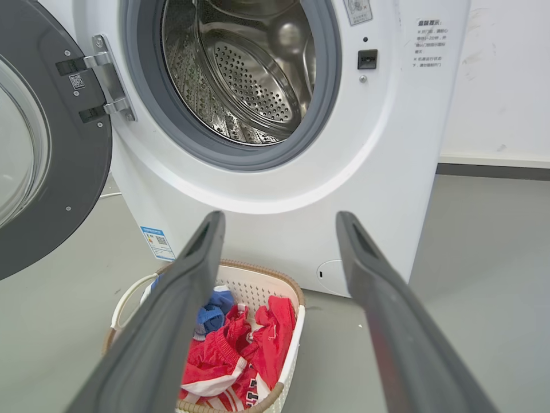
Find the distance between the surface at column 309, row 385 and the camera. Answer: 0.503 m.
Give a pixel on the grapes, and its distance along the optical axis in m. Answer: I'd need a view that shows the grapes, and this one doesn't.
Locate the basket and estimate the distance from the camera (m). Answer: column 263, row 290, 0.555 m
